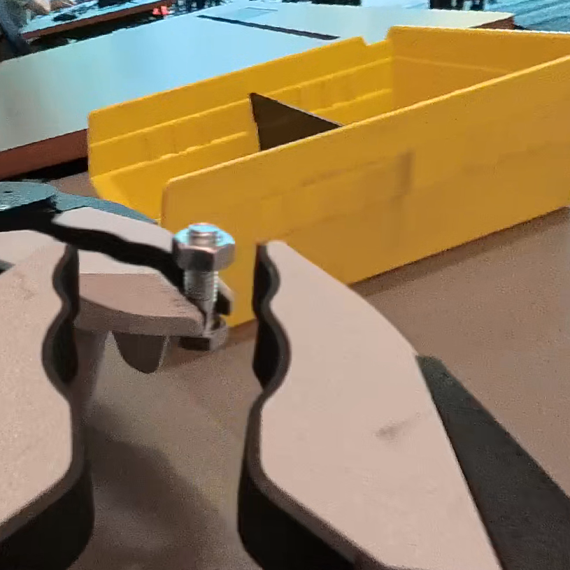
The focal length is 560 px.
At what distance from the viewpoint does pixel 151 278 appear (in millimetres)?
165

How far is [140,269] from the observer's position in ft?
0.550

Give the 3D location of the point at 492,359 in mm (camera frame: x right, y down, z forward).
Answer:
(91, 35, 293)

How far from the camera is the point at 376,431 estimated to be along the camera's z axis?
84 mm

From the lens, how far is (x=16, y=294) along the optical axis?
97 millimetres

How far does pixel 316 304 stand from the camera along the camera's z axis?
108 millimetres

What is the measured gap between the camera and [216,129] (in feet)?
1.543

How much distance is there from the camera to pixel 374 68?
519 millimetres

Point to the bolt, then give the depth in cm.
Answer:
(202, 289), 16.5 cm

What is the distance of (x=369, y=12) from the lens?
101.8 centimetres

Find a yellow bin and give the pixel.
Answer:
[366, 148]
